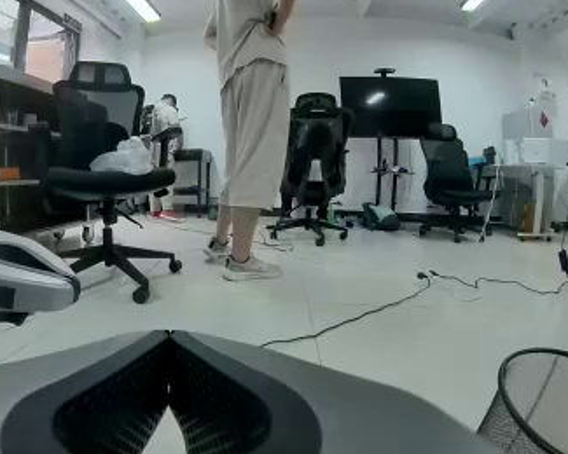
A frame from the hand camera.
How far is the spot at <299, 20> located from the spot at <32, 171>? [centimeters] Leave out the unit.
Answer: 376.6
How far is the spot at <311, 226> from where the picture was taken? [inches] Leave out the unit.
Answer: 88.1
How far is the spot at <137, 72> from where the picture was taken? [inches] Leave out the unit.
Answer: 120.7
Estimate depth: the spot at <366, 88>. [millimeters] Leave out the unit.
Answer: 2981
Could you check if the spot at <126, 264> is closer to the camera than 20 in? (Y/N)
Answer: N.
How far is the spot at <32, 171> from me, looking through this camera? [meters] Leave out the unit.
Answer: 0.997
